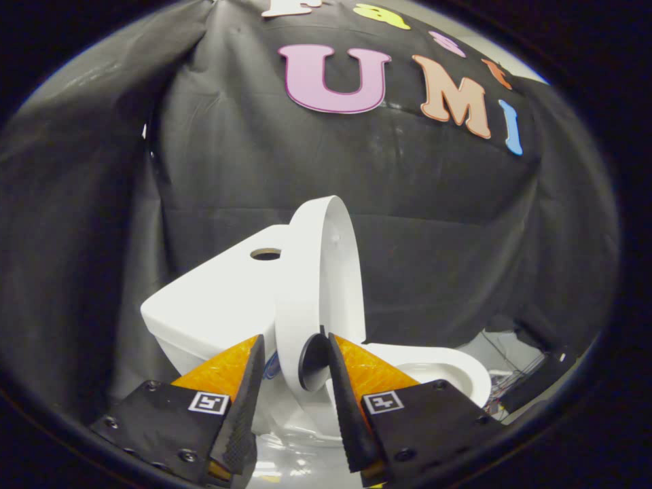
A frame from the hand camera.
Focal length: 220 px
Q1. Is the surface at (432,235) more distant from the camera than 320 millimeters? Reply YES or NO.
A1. YES

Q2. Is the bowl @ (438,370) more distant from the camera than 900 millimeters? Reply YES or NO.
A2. NO

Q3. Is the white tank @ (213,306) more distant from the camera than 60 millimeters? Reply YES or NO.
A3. YES

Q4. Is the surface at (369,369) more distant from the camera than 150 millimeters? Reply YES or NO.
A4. NO

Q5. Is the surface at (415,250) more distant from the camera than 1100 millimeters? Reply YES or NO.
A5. NO

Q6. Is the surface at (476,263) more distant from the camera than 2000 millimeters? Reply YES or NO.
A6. NO

